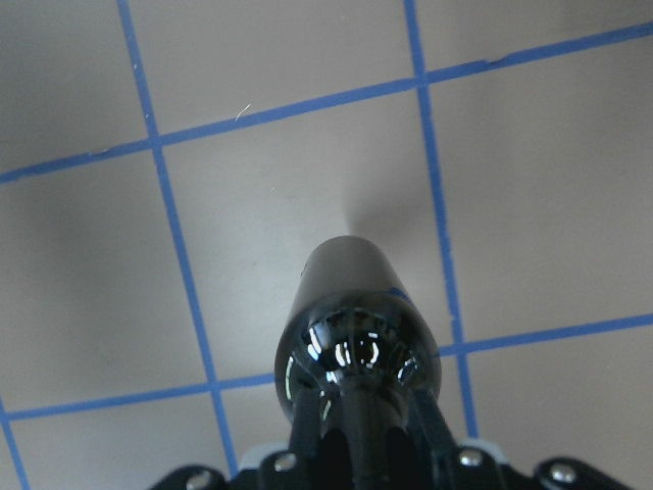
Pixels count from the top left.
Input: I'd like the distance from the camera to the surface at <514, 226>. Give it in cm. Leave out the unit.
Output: 41.0
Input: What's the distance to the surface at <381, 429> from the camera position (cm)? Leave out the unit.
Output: 13.3
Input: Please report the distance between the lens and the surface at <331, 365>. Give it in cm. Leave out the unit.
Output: 16.8
